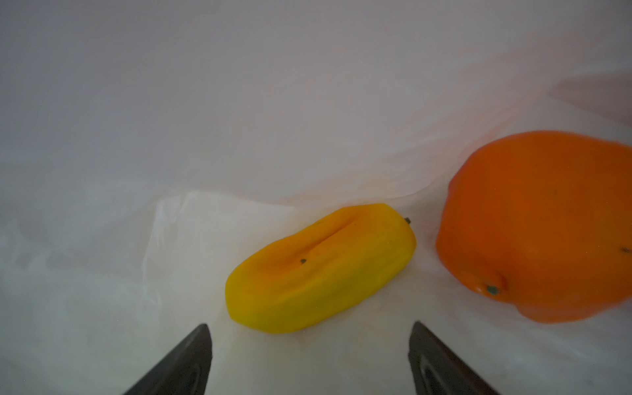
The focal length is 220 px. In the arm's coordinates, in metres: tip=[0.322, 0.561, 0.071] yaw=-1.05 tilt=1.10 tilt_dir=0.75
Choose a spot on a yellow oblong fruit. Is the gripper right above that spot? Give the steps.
Yellow oblong fruit: at (321, 267)
Where the gripper would land: (345, 344)
Gap right in the picture ≈ -0.001 m
Gap up in the picture ≈ 0.035 m
Picture right, in the arm's axes = (cos(yaw), sin(yaw)) = (cos(-1.05), sin(-1.05)) = (0.498, -0.867)
Picture up, in the arm's axes = (-sin(yaw), cos(yaw)) = (0.867, 0.498)
Move = gap right · picture right + gap up · picture up = -0.001 · (0.498, -0.867) + 0.035 · (0.867, 0.498) = (0.030, 0.018) m
Goal = tip + move = (0.322, 0.561) + (0.030, 0.018) = (0.352, 0.579) m
Length of the move = √(0.030² + 0.018²) = 0.035 m
Lined up (within 0.02 m)? 0.035 ≥ 0.02, so no
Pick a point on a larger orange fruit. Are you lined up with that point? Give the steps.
Larger orange fruit: at (537, 225)
Where the gripper would land: (345, 344)
Gap right in the picture ≈ 0.093 m
Gap up in the picture ≈ 0.030 m
Picture right, in the arm's axes = (cos(yaw), sin(yaw)) = (cos(-1.05), sin(-1.05)) = (0.498, -0.867)
Picture up, in the arm's axes = (-sin(yaw), cos(yaw)) = (0.867, 0.498)
Move = gap right · picture right + gap up · picture up = 0.093 · (0.498, -0.867) + 0.030 · (0.867, 0.498) = (0.072, -0.066) m
Goal = tip + move = (0.322, 0.561) + (0.072, -0.066) = (0.394, 0.495) m
Length of the move = √(0.072² + (-0.066)²) = 0.098 m
Lined up (within 0.02 m)? 0.098 ≥ 0.02, so no
